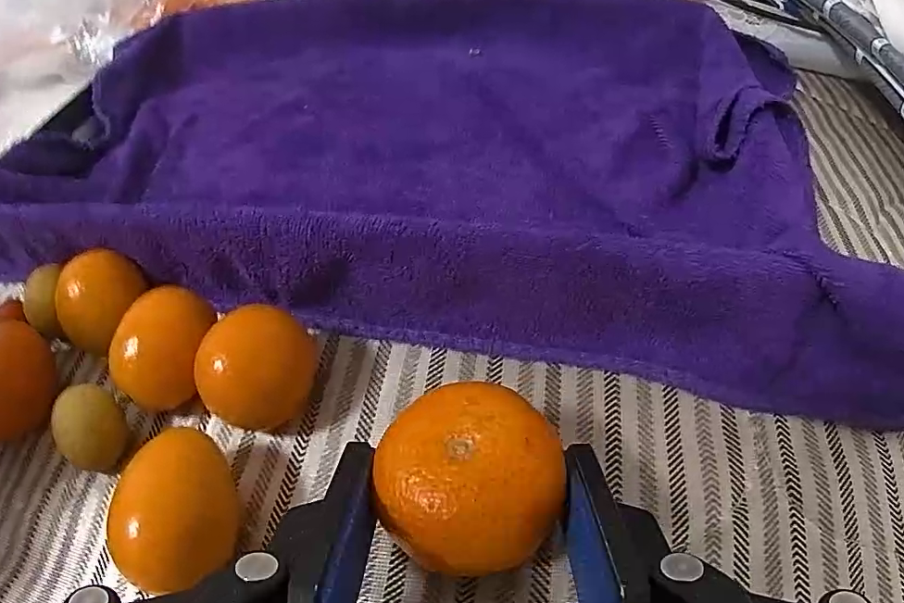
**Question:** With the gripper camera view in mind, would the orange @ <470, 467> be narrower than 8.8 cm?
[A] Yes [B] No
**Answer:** [A]

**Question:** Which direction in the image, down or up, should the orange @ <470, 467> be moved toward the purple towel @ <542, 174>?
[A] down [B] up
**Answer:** [B]

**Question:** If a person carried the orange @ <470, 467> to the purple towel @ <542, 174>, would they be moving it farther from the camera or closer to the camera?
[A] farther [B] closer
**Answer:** [A]

